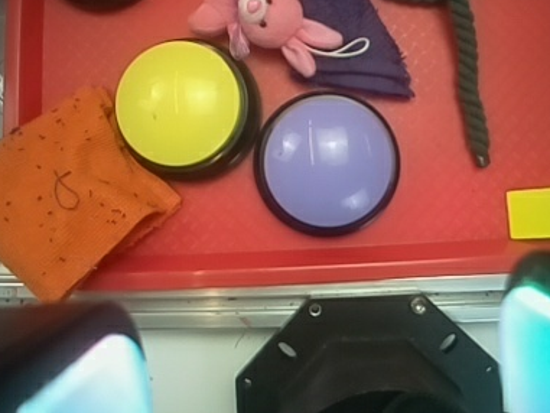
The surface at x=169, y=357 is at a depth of 30.7 centimeters.
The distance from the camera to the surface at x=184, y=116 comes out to 26.7 centimeters.
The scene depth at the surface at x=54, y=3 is 30.6 centimeters.
